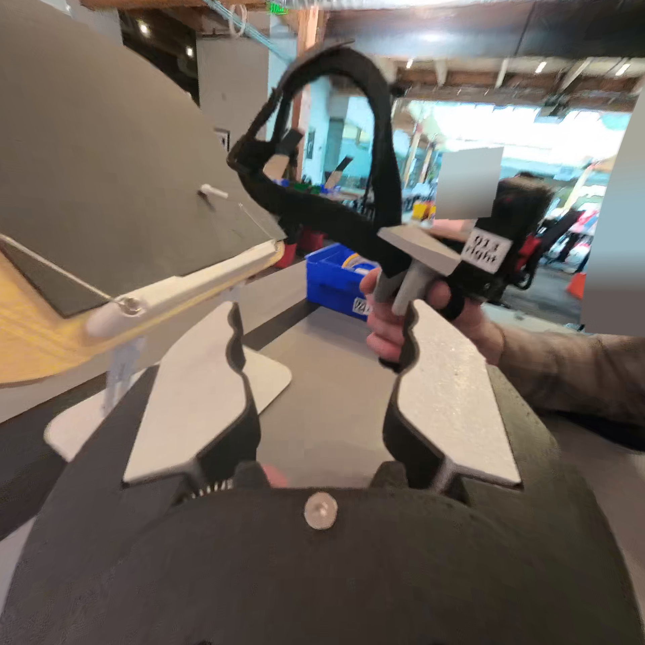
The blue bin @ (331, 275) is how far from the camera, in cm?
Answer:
55.1 cm
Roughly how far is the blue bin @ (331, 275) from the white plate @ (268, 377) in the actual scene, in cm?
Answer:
26.1 cm
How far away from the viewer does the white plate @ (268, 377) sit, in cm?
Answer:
37.7 cm
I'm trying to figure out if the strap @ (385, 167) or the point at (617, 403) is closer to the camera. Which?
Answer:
the strap @ (385, 167)
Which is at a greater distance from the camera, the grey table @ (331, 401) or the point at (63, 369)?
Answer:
the grey table @ (331, 401)
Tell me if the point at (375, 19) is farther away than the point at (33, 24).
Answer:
yes
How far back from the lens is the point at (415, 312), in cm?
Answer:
11.2 cm
